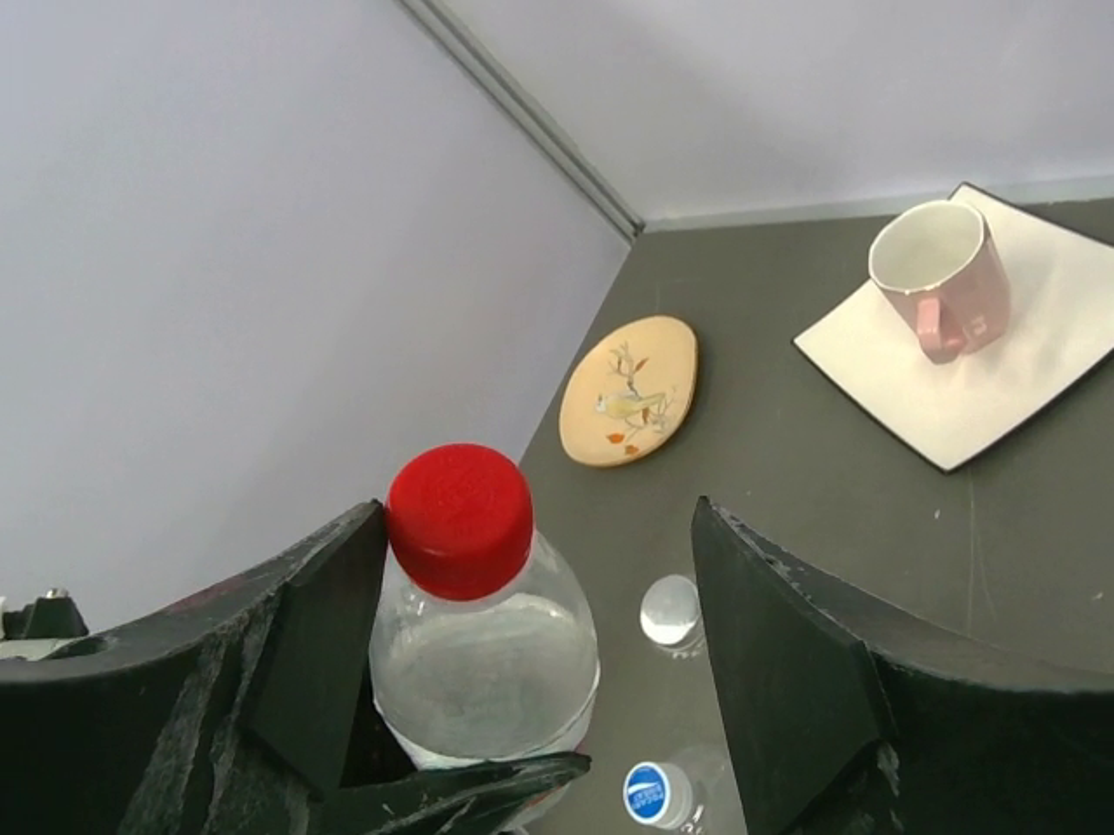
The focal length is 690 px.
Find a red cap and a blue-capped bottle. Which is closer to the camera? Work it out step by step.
Red cap: pixel (458, 503), depth: about 14.0 cm
Blue-capped bottle: pixel (686, 795), depth: about 35.2 cm
Depths: 14.0 < 35.2
Closer to the camera: red cap
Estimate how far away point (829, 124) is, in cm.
68.1
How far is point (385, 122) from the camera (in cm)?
78.5
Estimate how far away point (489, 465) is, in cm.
14.6
